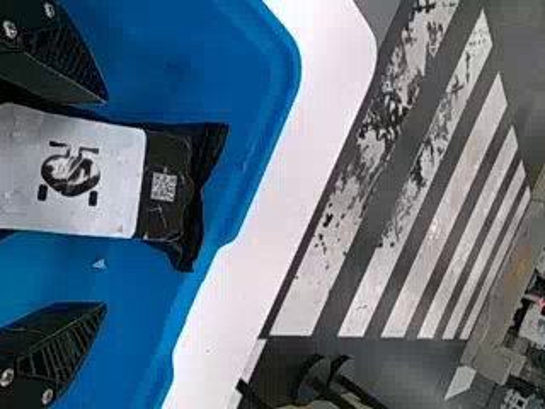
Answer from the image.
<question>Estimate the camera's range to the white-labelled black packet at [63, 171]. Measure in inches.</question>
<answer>6.1 in</answer>
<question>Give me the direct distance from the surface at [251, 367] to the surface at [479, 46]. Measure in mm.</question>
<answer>2480 mm</answer>
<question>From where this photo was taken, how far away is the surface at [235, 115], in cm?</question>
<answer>21.4 cm</answer>
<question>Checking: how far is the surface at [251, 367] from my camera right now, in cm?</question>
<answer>179.4 cm</answer>
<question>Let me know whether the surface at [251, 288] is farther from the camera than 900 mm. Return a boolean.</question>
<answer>false</answer>
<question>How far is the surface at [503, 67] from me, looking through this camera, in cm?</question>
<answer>299.8 cm</answer>
